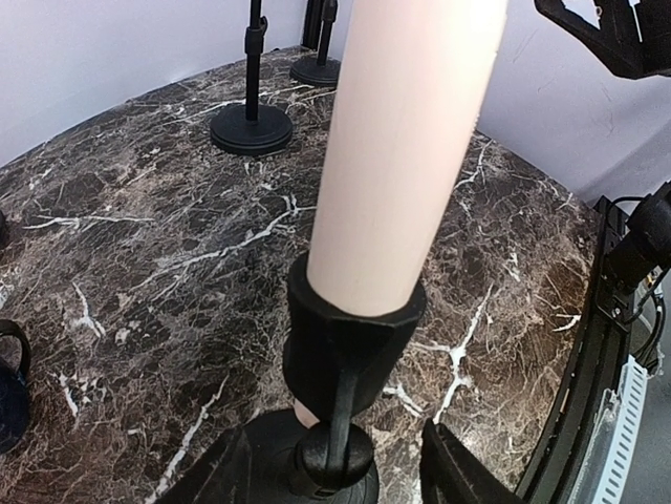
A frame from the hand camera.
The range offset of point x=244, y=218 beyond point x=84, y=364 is 5 inches.
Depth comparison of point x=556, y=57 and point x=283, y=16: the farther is point x=283, y=16.
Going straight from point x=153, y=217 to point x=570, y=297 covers 19 inches.
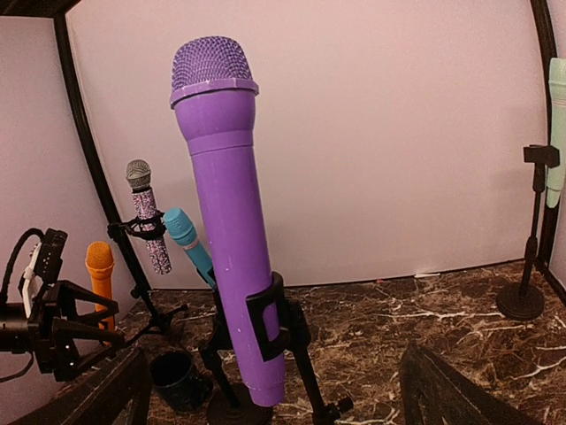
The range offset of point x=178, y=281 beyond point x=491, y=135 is 14 inches.
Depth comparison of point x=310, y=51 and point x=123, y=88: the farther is point x=123, y=88.
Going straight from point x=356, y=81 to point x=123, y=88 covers 23 inches.
